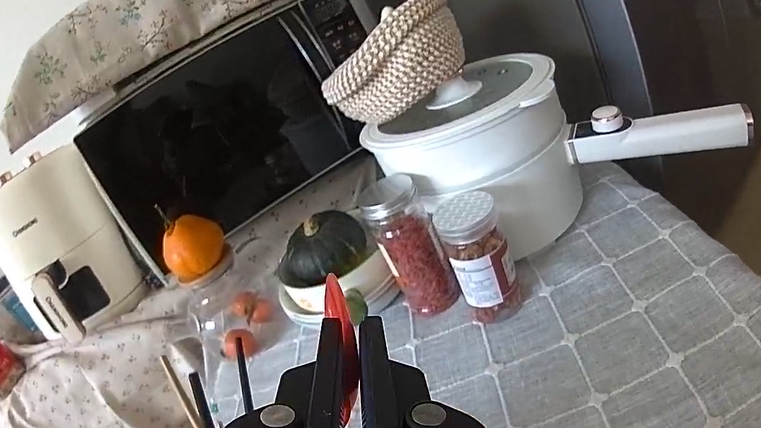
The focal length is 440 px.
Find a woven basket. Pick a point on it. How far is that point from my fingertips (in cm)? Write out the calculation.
Where the fingertips would meet: at (357, 339), depth ≈ 12.9 cm
Woven basket: at (415, 48), depth ≈ 39.9 cm
Forward = object depth − fingertip depth = 39.9 − 12.9 = 27.0 cm
Right of the fingertips ≈ 5.9 cm
Down from the fingertips ≈ -20.2 cm
Distance = √(forward² + right² + down²) = √(27.0² + 5.9² + (-20.2)²) = 34.2 cm
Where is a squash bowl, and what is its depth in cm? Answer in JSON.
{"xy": [372, 272], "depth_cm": 46.6}
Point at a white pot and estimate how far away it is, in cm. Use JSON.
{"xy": [494, 131], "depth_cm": 37.5}
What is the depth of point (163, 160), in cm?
54.7
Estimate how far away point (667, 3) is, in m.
0.441
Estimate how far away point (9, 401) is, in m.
0.532
